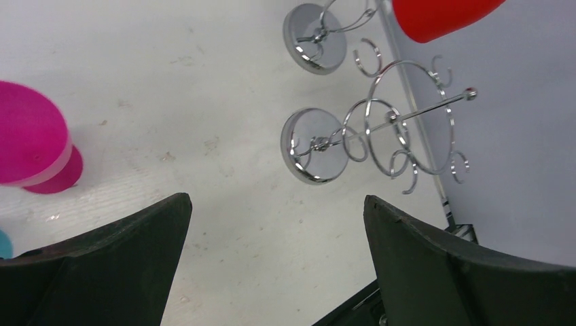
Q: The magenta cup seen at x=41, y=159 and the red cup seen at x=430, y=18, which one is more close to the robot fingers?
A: The magenta cup
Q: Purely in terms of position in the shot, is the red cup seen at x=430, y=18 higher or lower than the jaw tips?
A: Higher
